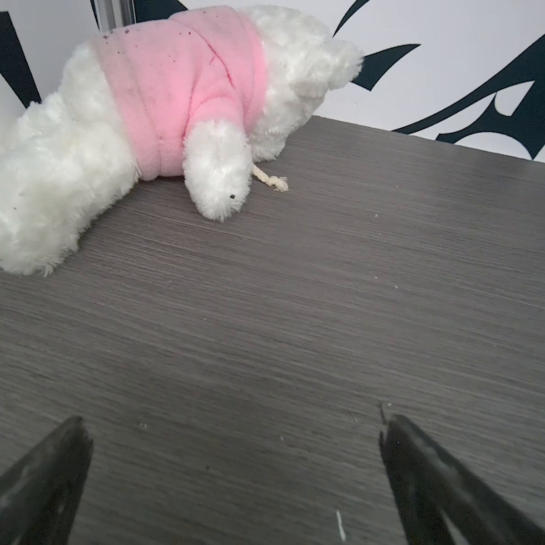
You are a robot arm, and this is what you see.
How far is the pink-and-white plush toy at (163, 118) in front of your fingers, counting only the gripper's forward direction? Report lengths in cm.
Approx. 17.2 centimetres
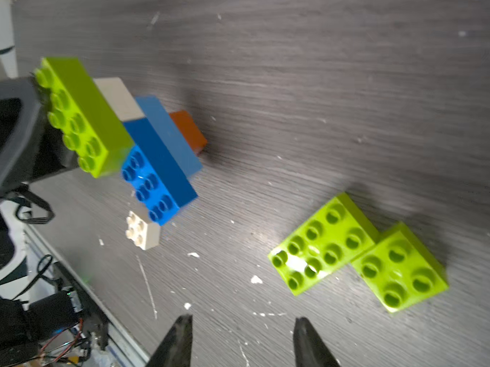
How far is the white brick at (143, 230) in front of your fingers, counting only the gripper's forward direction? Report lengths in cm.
Approx. 15.3 centimetres
